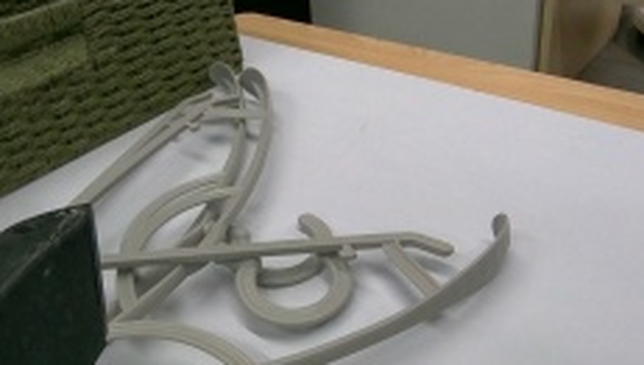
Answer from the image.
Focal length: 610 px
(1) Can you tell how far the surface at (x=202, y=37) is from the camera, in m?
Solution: 0.551 meters.
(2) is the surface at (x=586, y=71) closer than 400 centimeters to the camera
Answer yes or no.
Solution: Yes.
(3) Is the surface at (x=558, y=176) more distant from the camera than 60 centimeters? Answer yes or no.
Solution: No.
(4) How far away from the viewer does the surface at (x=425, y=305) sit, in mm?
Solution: 312 millimeters.
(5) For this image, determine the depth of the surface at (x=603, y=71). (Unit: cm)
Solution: 176.5 centimeters.
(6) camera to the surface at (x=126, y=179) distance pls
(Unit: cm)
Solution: 45.8 centimeters.
